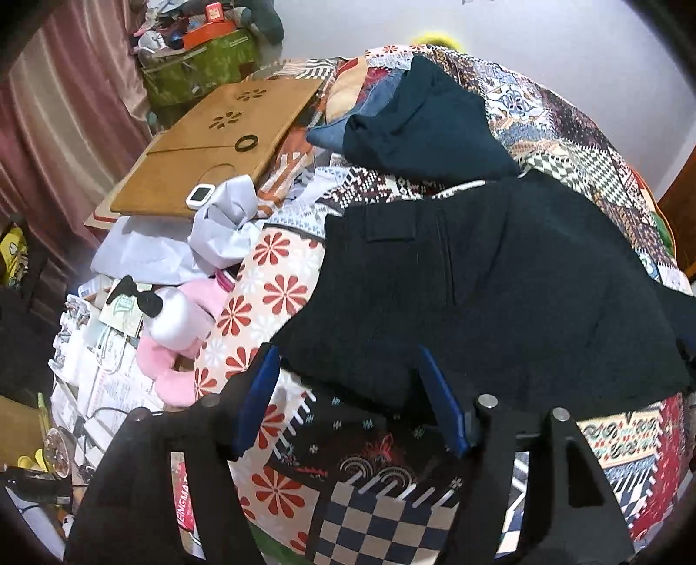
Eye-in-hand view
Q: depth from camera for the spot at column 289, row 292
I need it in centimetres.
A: 23.8 centimetres.
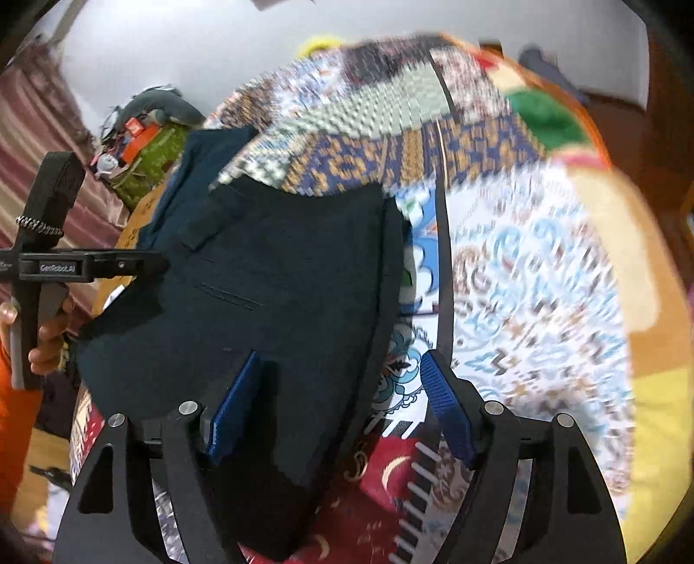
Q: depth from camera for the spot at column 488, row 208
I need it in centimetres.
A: 15.4 centimetres.
